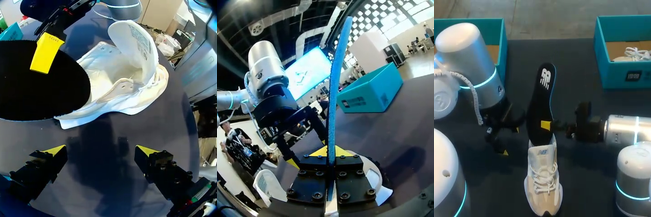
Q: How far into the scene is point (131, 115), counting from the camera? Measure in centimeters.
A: 21.4 cm
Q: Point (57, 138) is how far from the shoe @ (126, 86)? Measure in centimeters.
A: 17.4 cm
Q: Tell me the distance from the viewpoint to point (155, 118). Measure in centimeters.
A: 22.0 cm
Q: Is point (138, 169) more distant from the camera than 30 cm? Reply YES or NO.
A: NO
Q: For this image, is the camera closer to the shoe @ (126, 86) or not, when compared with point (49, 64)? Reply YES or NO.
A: NO
